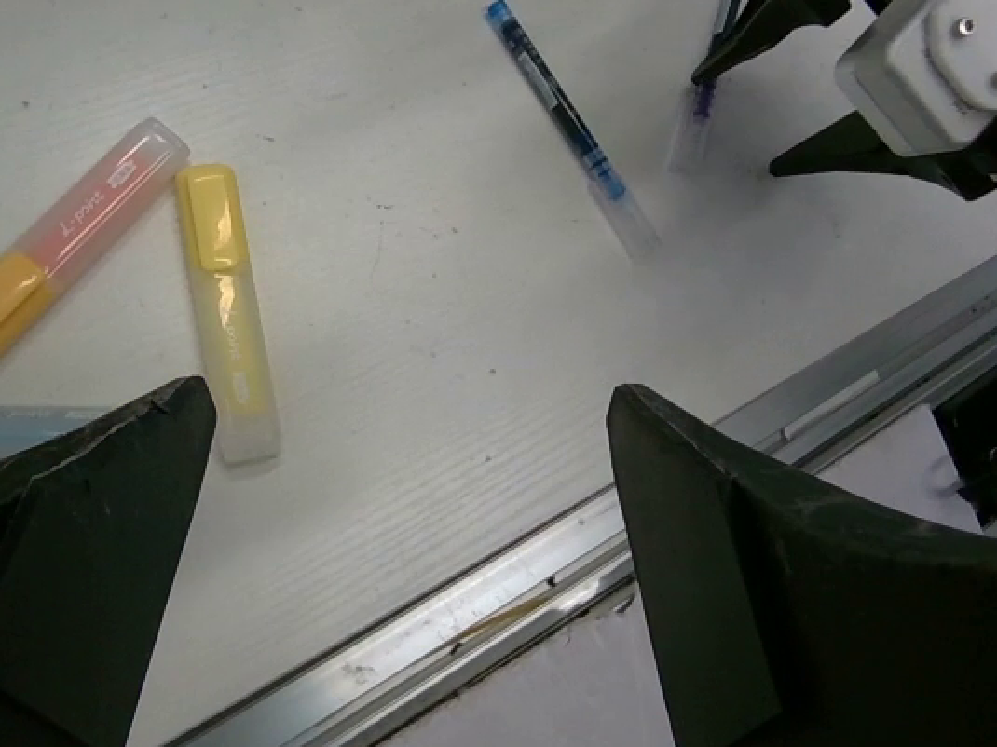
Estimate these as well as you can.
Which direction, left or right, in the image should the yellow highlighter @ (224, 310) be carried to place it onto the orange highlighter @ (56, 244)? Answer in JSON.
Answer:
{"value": "left"}
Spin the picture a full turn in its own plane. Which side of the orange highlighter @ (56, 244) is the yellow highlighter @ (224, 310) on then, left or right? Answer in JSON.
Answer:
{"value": "right"}
